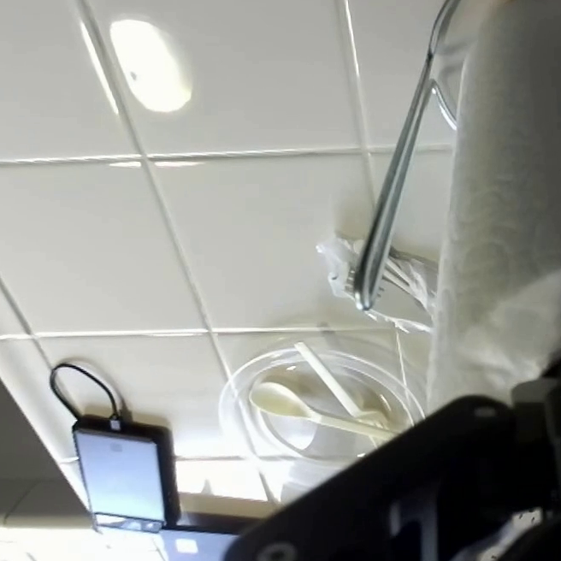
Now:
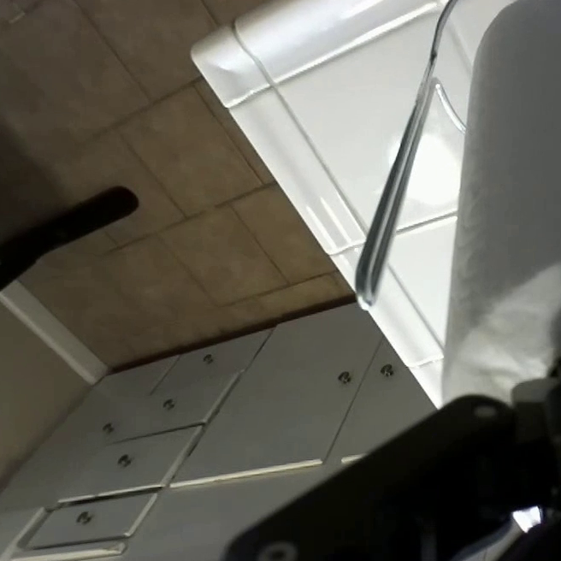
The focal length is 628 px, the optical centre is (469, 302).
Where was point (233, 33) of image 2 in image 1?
out of view
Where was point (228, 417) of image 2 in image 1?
out of view
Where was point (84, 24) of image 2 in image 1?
out of view
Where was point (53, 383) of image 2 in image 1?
out of view
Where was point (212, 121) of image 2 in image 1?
out of view
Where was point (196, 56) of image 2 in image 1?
out of view
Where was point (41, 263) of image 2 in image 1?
out of view
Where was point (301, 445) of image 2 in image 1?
out of view
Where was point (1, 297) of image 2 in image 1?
out of view
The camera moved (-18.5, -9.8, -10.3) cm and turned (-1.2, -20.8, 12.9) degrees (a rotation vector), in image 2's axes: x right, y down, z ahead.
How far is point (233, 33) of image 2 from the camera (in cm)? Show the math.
In image 1: out of view, so can't triangulate
Estimated depth ≈ 47.4 cm
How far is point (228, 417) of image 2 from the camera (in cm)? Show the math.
In image 1: out of view, so can't triangulate
Estimated depth ≈ 166.1 cm
